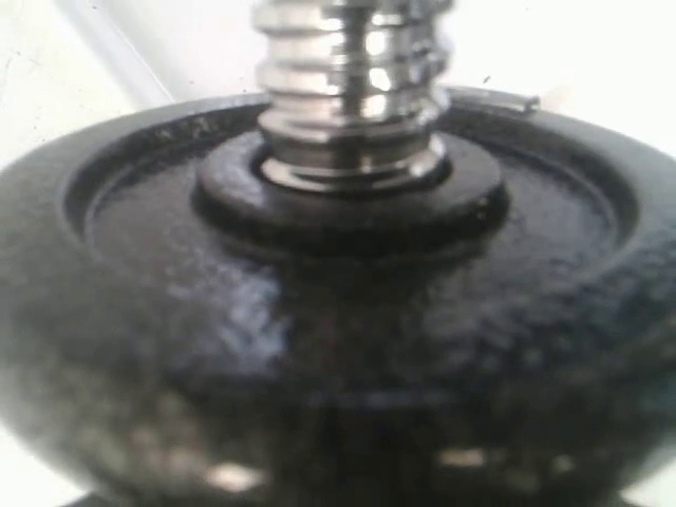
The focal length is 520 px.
- What's the camera's distance to point (102, 75)? A rough figure will do. Say it as you would aloud.
- twenty-one centimetres
- how much further is point (626, 102) than point (137, 68) from the cam
A rough figure will do. Say it as you would aloud.
- five centimetres
- camera to point (83, 19) distance pls
A rough figure will do. Say it as you would aloud.
- twenty-one centimetres
- How far away does point (455, 67) sit from the point where this was shot? A rough figure will do. Say it as you would aloud.
- twenty-four centimetres
